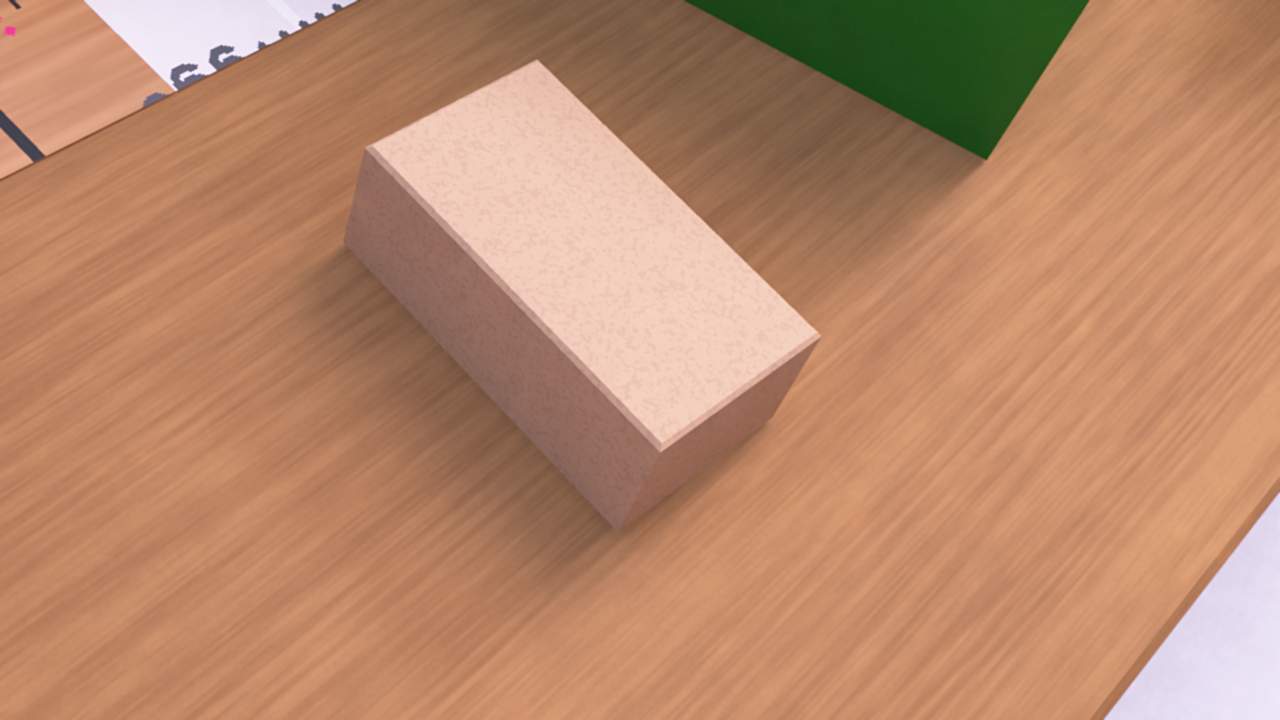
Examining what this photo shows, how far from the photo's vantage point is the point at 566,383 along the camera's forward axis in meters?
0.28

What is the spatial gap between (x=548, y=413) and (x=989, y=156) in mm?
124

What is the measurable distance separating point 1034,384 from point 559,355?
10.1cm

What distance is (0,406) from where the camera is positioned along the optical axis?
276 millimetres

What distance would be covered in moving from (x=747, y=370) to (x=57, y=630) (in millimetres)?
109

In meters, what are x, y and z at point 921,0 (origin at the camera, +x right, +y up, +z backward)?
(0.053, 0.067, -0.344)

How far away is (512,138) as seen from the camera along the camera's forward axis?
0.30 m

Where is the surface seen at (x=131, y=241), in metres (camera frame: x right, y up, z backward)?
(-0.083, 0.019, -0.299)

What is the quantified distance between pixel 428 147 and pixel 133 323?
0.178ft

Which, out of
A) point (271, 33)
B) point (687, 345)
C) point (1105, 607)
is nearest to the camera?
point (687, 345)

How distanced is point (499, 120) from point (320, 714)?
100mm

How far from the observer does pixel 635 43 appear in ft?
1.17

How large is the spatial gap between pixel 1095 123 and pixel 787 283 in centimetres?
9.0

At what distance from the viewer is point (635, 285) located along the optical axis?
0.29 metres

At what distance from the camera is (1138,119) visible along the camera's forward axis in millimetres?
386

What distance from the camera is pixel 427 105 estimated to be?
33.4cm

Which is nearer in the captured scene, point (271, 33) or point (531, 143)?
point (531, 143)

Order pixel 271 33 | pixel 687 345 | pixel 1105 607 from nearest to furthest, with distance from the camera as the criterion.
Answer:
pixel 687 345 → pixel 1105 607 → pixel 271 33

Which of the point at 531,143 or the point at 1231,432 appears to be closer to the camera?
the point at 531,143

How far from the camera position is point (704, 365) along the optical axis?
283 millimetres

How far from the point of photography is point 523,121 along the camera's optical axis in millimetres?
302

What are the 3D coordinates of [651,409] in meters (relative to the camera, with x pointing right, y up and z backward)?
(0.002, -0.007, -0.276)
